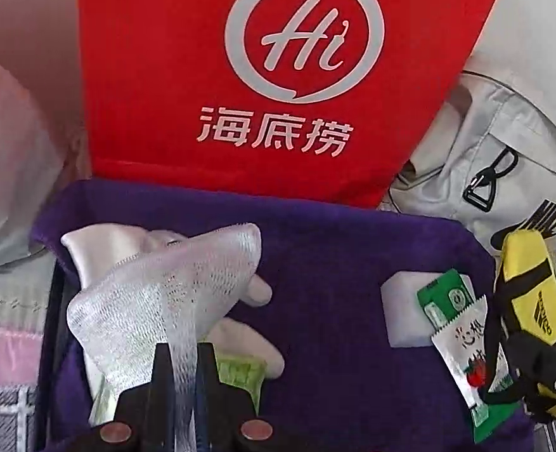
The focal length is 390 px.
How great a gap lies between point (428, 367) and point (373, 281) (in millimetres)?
81

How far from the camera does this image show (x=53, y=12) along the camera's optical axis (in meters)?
0.22

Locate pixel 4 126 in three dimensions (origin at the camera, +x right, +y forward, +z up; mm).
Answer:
(-140, 164, 57)

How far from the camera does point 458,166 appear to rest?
31.7cm

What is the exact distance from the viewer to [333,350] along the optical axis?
0.25m

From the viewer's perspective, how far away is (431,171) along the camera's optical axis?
32.4 centimetres

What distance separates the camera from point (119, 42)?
16.7 centimetres

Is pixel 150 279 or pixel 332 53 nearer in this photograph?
pixel 150 279

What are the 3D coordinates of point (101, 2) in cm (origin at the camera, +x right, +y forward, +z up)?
(-7.4, 14.7, 10.7)

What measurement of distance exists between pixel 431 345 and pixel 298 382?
0.406ft

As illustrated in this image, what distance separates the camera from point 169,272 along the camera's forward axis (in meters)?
0.14

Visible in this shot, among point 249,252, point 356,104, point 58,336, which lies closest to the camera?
point 249,252

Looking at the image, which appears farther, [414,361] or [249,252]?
[414,361]

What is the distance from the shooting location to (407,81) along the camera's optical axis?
0.719ft

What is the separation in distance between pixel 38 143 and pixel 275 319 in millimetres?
189

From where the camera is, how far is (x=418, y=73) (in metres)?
0.22

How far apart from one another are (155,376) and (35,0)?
26.7 cm

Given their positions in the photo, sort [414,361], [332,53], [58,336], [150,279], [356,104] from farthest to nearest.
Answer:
[414,361] → [356,104] → [332,53] → [58,336] → [150,279]

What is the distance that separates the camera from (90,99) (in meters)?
0.19

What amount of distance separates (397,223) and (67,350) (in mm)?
255

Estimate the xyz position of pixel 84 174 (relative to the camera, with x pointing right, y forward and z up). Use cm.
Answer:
(-13.0, 24.1, 3.7)

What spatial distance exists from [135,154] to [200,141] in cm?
4.2

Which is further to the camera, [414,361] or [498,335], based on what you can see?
[414,361]
